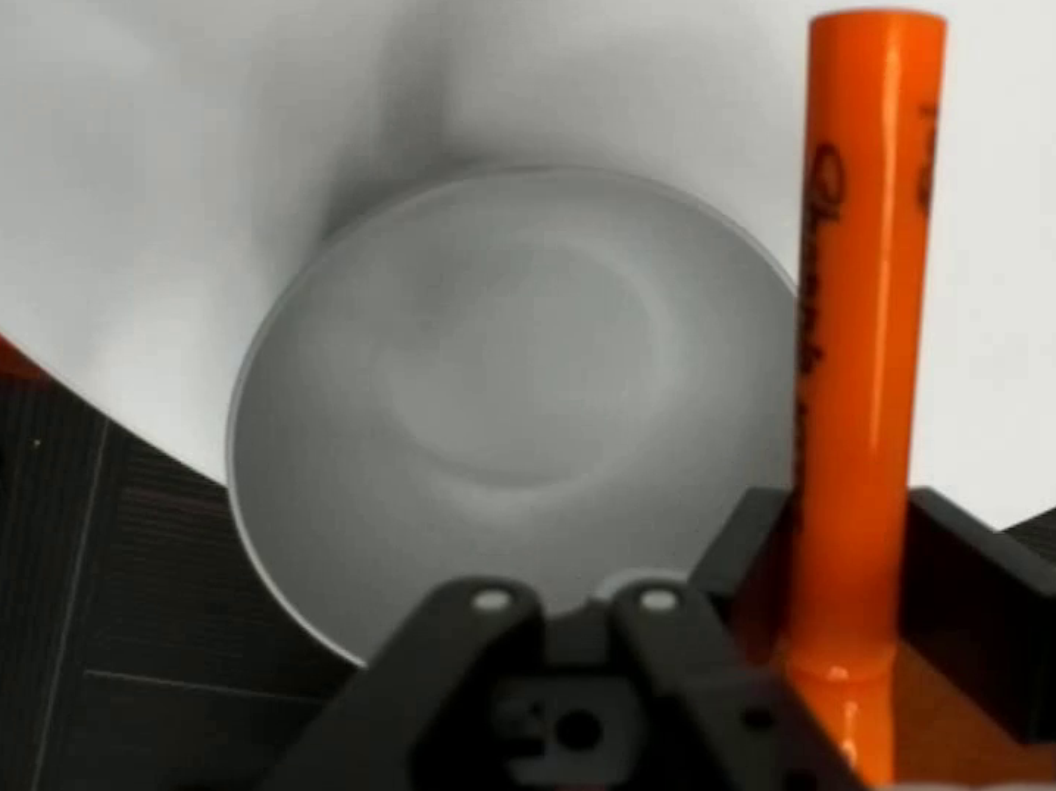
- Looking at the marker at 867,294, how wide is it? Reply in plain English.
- In reality, the marker at 867,294 is 16 mm wide.
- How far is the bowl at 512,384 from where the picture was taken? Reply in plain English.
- The estimated depth of the bowl at 512,384 from the camera is 366 mm.
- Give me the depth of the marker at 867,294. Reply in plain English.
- As far as I can tell, the marker at 867,294 is 143 mm from the camera.
